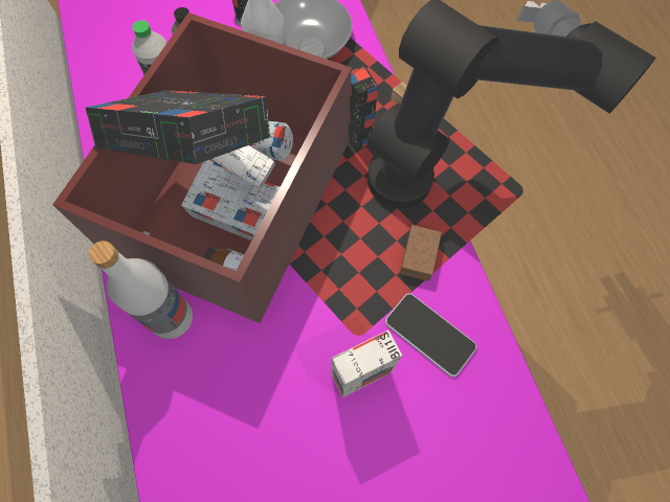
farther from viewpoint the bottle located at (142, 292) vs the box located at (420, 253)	box
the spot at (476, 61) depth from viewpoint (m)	0.717
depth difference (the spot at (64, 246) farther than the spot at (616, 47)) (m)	0.174
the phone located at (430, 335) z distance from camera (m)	0.901
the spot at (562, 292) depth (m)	1.832
